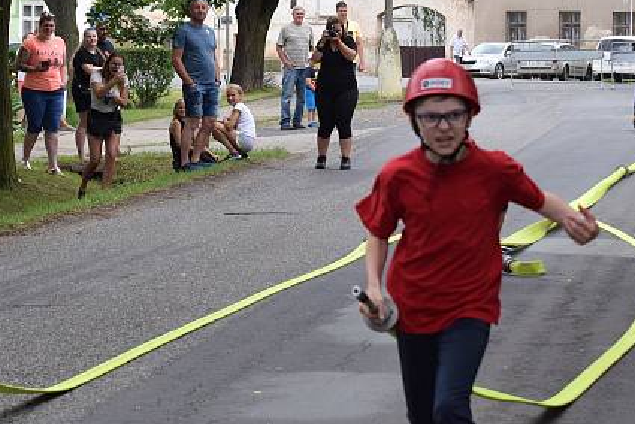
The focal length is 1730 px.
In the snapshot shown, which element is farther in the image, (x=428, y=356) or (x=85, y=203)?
(x=85, y=203)

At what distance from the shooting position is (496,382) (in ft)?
26.1

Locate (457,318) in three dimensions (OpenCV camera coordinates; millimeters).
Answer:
(444, 338, 5470)

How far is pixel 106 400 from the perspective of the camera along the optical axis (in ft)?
25.4

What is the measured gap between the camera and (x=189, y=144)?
2013cm

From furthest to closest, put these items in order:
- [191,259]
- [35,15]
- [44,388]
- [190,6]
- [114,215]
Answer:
[35,15] > [190,6] > [114,215] > [191,259] > [44,388]

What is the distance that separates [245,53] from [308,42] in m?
16.7

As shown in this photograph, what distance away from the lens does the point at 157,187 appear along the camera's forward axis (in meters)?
18.3

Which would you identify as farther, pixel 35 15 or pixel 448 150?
pixel 35 15

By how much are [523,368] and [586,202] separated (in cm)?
363

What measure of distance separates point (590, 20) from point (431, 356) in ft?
246

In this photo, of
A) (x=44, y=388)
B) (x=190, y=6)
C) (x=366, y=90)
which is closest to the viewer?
(x=44, y=388)

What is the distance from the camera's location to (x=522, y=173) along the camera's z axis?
5607mm

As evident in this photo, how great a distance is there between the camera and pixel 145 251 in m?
13.1

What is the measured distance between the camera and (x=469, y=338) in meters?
5.45

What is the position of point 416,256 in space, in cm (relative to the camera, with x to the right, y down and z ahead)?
(32, 14, 555)

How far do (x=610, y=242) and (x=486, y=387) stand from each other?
5.44 metres

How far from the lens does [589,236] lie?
5549 mm

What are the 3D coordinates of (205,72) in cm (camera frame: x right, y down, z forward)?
(-128, -160, 1981)

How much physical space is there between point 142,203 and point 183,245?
3.52 meters

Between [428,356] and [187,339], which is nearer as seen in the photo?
[428,356]

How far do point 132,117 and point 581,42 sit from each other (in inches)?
1798

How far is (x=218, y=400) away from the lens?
7.65m
